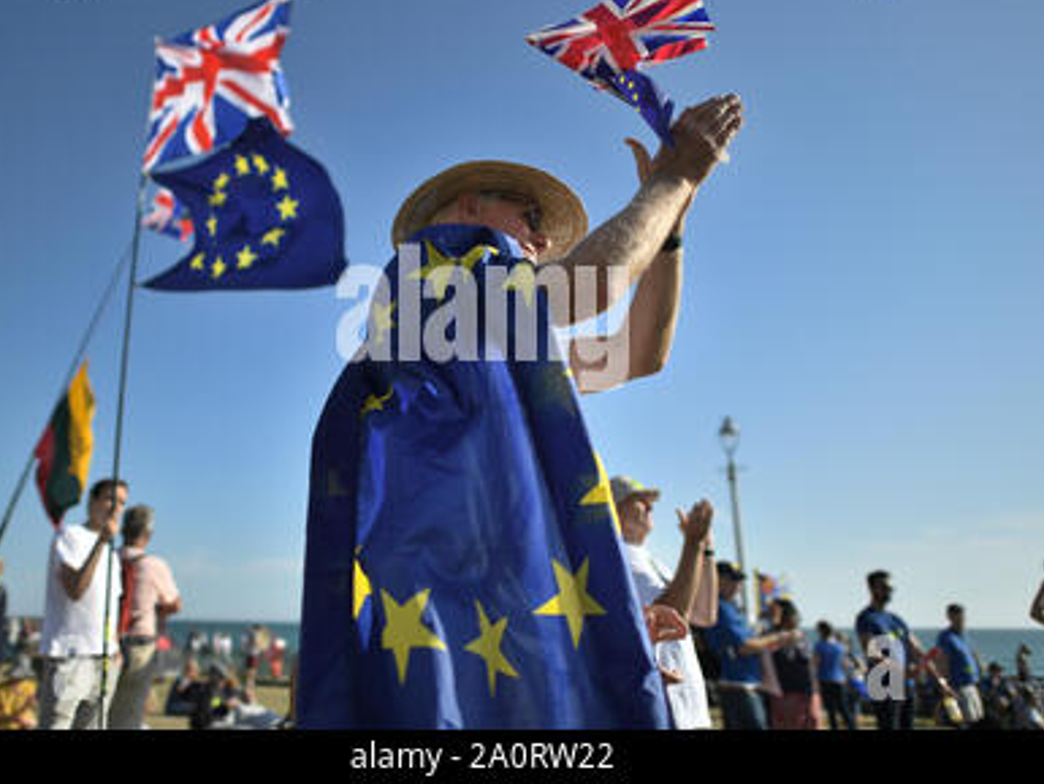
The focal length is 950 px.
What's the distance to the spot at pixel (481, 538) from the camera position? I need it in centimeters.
Around 187.0 cm
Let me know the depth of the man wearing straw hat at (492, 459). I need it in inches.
Around 75.4 in
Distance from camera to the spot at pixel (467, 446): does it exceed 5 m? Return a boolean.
False
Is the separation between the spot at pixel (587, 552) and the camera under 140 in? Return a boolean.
True
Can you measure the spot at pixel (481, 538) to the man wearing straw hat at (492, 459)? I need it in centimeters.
Around 15.7 cm
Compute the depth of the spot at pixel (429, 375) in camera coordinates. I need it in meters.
Around 2.023 m
